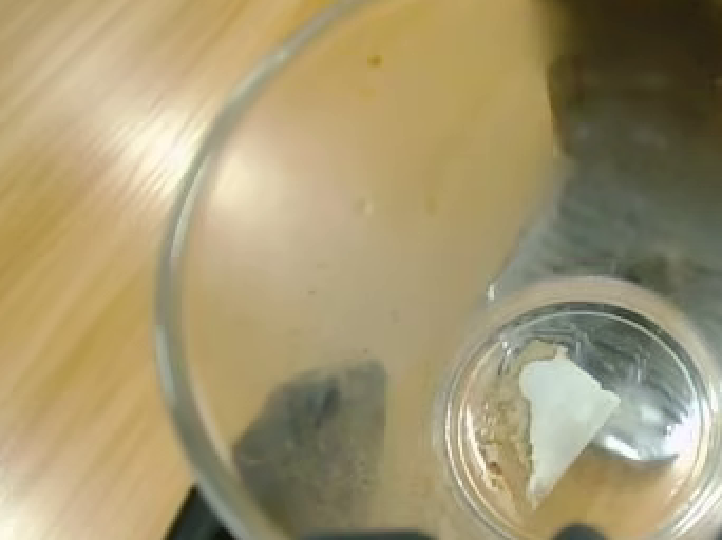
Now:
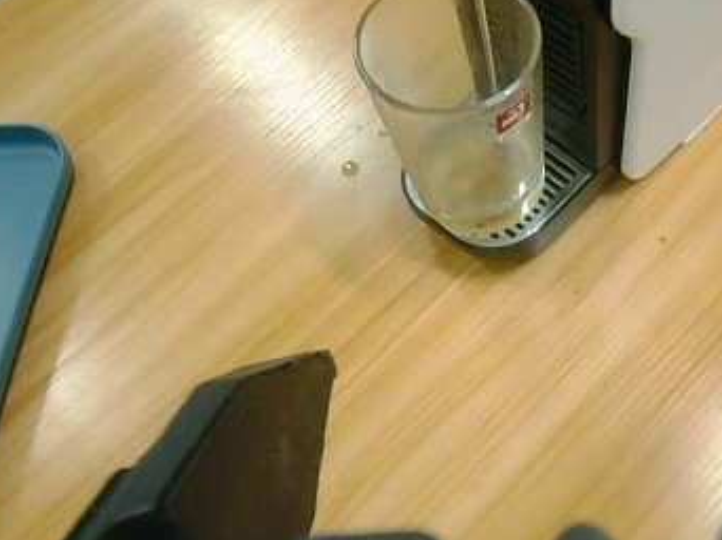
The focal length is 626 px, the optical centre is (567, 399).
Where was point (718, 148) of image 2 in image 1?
out of view
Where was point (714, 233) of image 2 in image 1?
out of view
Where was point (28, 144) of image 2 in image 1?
out of view
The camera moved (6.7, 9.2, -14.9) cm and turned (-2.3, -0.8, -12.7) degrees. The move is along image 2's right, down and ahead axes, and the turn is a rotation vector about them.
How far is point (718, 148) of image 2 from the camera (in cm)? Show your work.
Same point in image 1: out of view, so can't triangulate
Depth by eye: about 36.0 cm
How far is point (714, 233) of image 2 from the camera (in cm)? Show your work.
Same point in image 1: out of view, so can't triangulate
Depth by eye: about 34.2 cm
